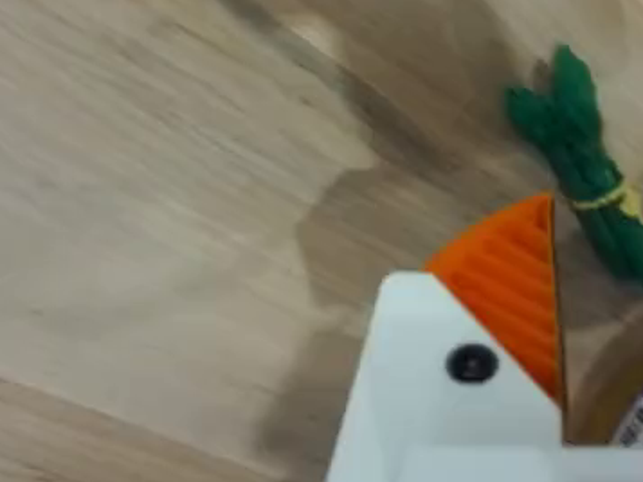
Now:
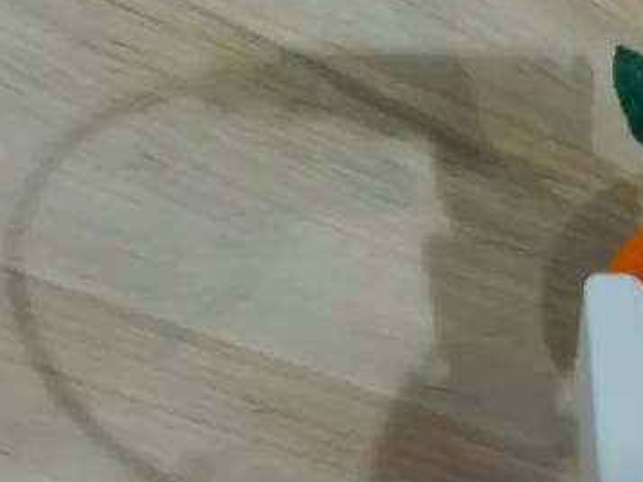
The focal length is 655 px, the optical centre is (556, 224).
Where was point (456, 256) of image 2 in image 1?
[373, 288]
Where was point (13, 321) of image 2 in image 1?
out of view
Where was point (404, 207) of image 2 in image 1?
[311, 211]
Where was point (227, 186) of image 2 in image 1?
[28, 134]
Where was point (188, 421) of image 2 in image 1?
out of view
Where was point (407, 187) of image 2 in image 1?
[321, 184]
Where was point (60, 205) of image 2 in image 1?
out of view
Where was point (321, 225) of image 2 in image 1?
[179, 219]
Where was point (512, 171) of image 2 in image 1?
[470, 185]
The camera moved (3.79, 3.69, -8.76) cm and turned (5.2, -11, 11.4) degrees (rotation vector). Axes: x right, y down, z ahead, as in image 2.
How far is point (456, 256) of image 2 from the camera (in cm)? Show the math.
Match in image 1: (373, 288)
Lens distortion: small
Corrected for the turn = (373, 288) rotated by (-5.2, 11, -11.4) degrees = (522, 368)
Shift in y = 368 − 256 = 112 px
Pixels from centre = 368 − 224 = 144 px
Depth = (focal length × move down − pixels from centre × move ahead) ÷ shift = (655 × 3.69 − 144 × (-8.76)) ÷ 112 = (2416.95 − (-1261.44)) ÷ 112 = 3678.39 ÷ 112 = 32.8 cm
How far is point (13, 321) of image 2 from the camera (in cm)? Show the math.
Match in image 1: out of view, so can't triangulate
Estimated depth ≈ 27.9 cm
